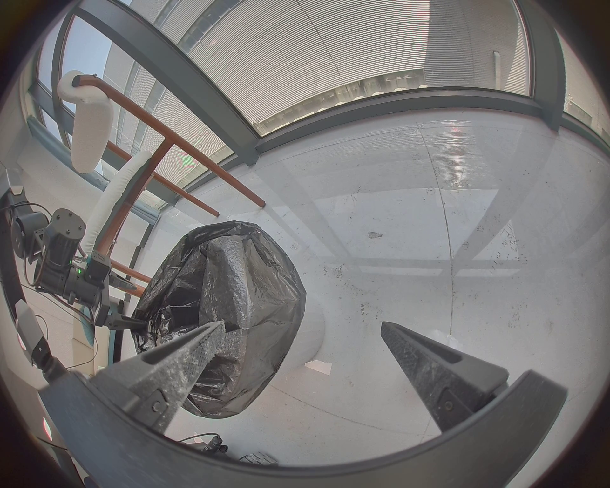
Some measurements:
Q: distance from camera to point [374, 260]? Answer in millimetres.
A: 337 mm
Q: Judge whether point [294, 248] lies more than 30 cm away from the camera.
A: Yes
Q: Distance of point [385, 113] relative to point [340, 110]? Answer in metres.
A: 0.189 m
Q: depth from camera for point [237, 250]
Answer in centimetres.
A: 17.2 cm
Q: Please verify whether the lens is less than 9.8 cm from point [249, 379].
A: No
